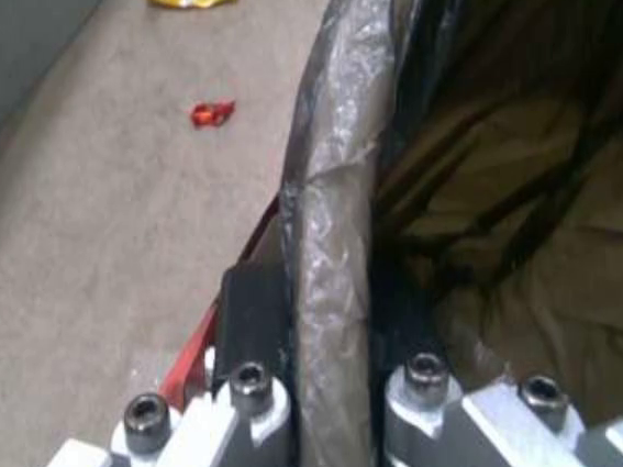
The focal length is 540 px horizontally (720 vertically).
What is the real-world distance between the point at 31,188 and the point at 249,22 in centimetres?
44.2

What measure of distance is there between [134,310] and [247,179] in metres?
0.22

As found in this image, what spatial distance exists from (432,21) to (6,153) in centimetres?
90.7

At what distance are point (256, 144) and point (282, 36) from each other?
212 mm

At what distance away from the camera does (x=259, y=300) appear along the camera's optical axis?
11.8 cm

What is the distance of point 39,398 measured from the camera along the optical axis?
61.5 cm

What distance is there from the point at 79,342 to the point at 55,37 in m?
0.52

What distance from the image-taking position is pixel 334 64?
113 millimetres

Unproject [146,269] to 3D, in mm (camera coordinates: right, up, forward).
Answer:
(-222, -38, 713)

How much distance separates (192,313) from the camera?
664 mm

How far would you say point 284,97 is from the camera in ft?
2.86

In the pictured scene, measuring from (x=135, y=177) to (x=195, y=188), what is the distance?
0.10m

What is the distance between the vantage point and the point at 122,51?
981mm

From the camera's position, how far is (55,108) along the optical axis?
0.91 metres

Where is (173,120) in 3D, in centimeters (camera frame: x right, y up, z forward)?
(-22.6, 13.7, 86.9)

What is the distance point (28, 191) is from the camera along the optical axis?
2.636 feet

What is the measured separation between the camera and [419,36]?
11.8cm

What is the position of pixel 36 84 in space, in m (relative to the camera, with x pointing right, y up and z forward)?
(-0.499, 0.203, 0.943)
